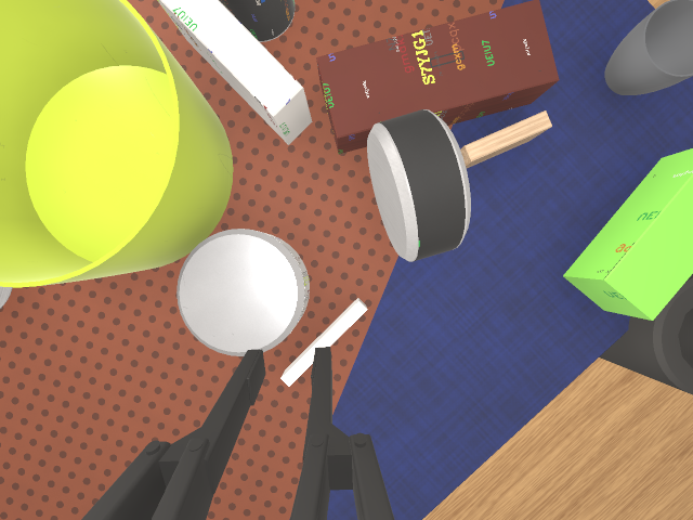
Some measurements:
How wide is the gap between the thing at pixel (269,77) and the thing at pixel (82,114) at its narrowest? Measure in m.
0.018
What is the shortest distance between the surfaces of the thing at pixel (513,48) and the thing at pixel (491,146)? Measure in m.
0.015
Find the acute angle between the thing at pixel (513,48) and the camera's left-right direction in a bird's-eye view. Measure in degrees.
15
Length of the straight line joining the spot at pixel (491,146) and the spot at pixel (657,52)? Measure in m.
0.154
